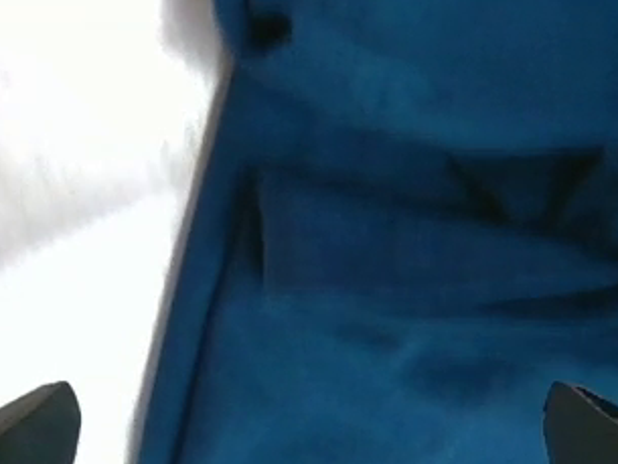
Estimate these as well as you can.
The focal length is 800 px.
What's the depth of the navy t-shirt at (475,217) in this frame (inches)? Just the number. 9
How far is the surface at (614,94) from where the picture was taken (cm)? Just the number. 24
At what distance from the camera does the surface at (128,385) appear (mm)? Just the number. 195
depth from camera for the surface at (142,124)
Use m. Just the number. 0.18
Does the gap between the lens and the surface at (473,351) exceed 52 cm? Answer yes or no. No.
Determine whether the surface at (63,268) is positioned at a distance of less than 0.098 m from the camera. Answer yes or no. No.
